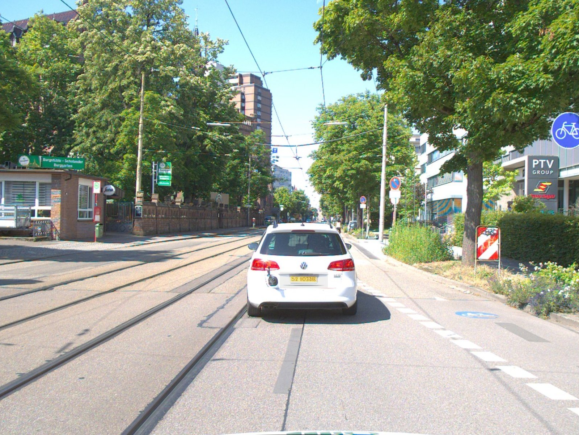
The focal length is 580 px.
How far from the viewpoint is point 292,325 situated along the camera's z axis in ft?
28.1

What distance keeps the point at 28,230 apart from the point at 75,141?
35.3 metres

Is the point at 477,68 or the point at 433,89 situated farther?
the point at 433,89

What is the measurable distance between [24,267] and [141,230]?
73.7 ft

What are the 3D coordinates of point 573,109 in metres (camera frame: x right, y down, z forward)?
(5.59, -2.02, 11.36)

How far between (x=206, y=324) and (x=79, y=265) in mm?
11146

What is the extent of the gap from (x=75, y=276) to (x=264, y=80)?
711 centimetres

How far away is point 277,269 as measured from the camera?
8141 millimetres

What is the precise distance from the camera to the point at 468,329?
8415 mm

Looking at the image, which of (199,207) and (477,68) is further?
(199,207)

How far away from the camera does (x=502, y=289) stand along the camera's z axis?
1160 cm

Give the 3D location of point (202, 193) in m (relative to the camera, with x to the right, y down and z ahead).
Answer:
(-11.14, -2.91, 74.64)

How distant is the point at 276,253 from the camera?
27.0ft

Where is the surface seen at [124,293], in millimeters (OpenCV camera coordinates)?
(-3310, 1458, 11819)

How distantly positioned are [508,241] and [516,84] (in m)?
13.8

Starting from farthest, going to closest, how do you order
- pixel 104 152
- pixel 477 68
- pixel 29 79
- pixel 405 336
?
pixel 104 152
pixel 29 79
pixel 477 68
pixel 405 336

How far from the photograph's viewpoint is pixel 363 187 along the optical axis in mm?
49854

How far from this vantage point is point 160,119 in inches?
1810

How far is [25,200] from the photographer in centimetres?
3081

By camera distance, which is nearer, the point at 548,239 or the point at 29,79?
the point at 548,239

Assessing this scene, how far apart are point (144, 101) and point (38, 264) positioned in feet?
94.3

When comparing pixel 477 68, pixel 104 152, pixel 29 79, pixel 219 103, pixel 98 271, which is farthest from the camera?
pixel 219 103

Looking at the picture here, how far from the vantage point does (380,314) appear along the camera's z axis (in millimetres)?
9676
